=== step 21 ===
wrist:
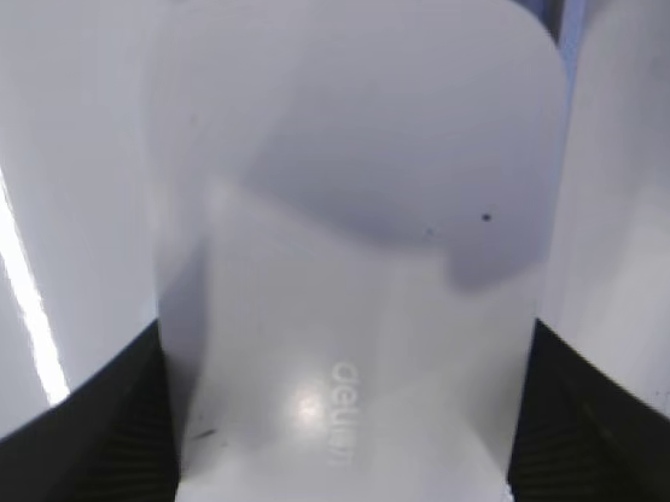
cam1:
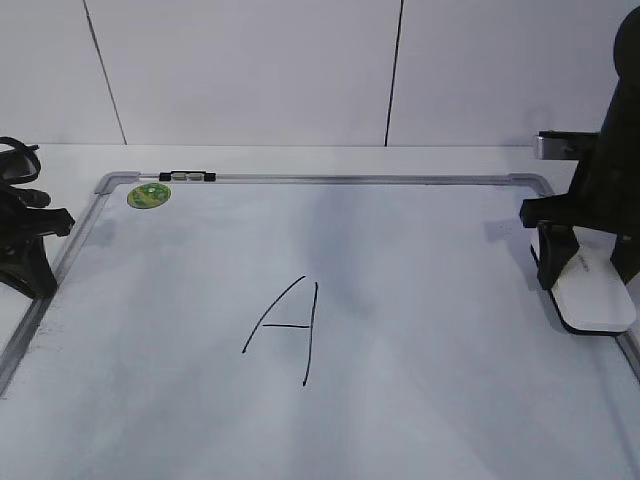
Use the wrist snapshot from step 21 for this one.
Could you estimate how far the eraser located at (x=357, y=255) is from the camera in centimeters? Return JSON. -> {"value_cm": 9.0}
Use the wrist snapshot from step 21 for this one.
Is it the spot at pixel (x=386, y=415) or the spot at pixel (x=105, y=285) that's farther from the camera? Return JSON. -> {"value": "spot at pixel (x=105, y=285)"}
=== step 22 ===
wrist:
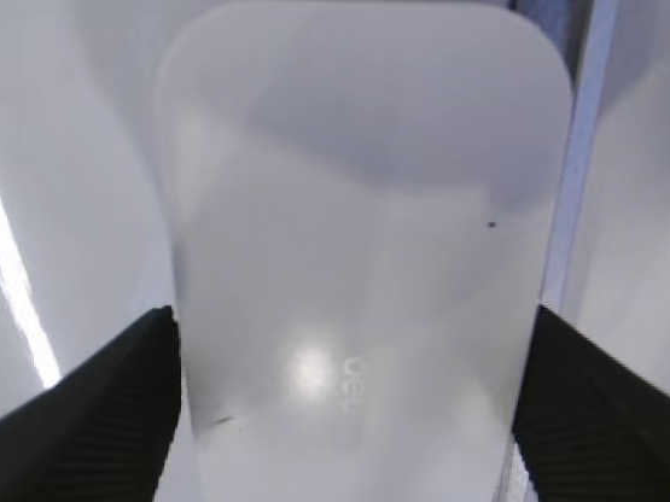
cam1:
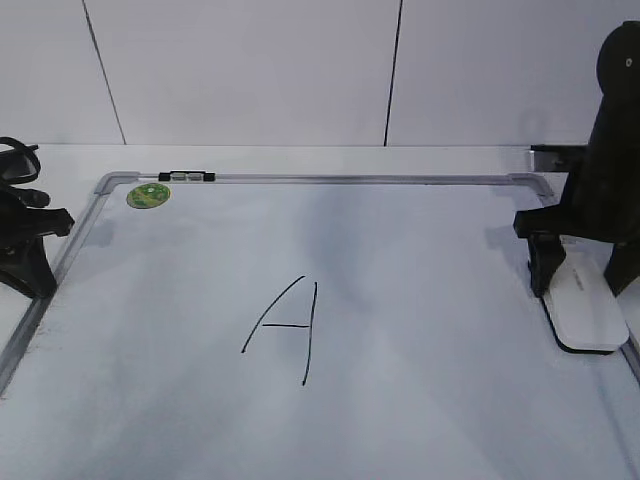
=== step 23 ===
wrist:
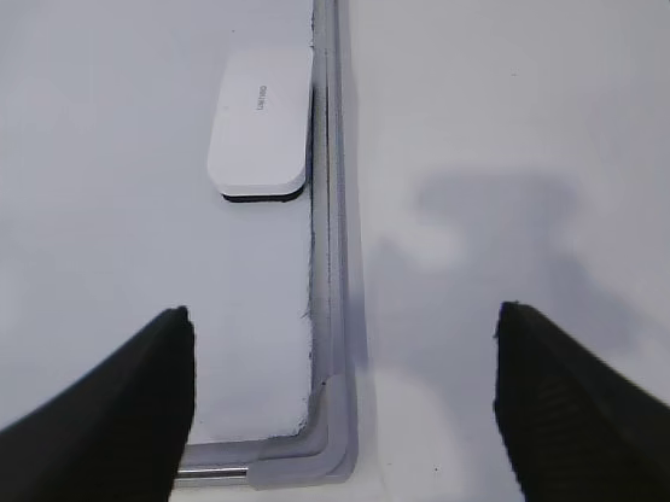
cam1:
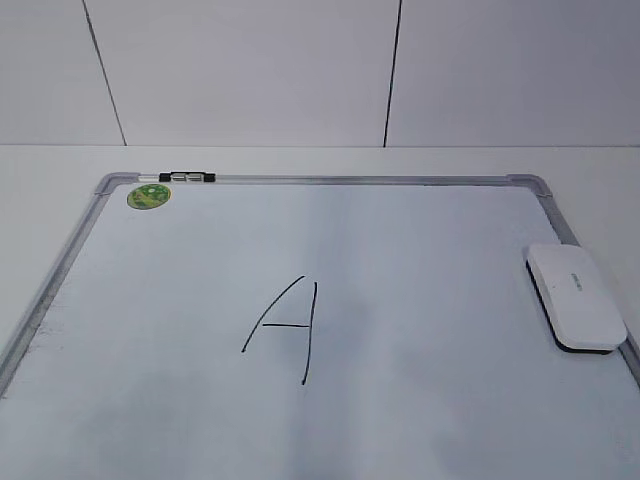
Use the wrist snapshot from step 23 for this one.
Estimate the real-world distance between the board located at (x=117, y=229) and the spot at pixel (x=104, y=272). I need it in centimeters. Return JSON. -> {"value_cm": 3.1}
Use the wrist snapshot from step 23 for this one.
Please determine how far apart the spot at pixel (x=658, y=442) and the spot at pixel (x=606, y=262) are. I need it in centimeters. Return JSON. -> {"value_cm": 29.3}
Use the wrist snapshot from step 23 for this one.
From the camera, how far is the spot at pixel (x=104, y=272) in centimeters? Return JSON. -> {"value_cm": 35.3}
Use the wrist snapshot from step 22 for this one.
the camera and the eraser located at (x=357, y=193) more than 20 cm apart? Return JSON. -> {"value": false}
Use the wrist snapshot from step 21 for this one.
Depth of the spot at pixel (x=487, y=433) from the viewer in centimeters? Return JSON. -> {"value_cm": 10.4}
